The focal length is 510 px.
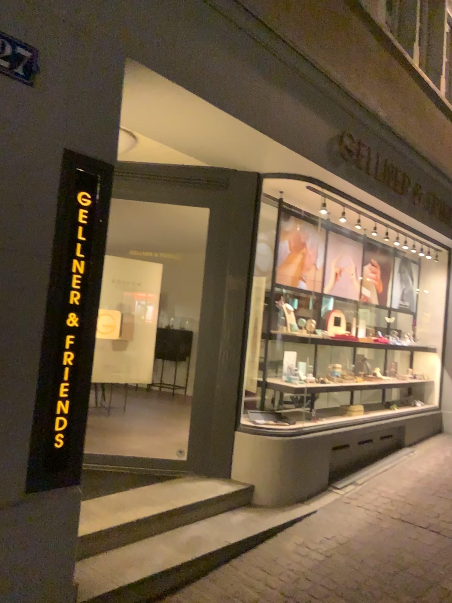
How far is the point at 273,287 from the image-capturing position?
423 centimetres

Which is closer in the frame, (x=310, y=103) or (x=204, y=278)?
(x=310, y=103)

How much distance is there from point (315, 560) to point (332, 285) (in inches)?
101

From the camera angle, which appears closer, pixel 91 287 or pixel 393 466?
pixel 91 287

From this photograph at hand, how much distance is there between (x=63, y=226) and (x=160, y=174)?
1852mm

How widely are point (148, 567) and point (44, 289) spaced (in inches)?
60.9

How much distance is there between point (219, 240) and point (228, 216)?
196mm

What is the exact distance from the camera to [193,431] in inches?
150

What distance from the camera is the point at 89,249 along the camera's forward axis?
2.23 meters

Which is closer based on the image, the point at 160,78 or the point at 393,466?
the point at 160,78

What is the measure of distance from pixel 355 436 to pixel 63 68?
3.81 m

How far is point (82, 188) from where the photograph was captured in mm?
2213

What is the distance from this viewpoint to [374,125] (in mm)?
4258

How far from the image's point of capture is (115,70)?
2297mm

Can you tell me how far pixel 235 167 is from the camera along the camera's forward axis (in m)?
3.78

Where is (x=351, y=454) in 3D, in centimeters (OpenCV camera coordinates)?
(114, 144, 457)

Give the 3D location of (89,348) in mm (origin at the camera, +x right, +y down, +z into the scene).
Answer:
(-603, 239, 2246)

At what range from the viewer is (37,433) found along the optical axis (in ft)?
6.79

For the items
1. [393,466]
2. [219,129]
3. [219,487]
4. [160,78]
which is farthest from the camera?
[393,466]

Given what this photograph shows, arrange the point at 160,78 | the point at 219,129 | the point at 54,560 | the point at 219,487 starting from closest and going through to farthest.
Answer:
the point at 54,560 → the point at 160,78 → the point at 219,129 → the point at 219,487

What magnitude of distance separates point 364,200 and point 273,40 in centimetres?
168

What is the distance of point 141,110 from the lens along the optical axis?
9.37 ft

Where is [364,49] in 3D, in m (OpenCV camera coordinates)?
(1.17, -2.05, 4.22)
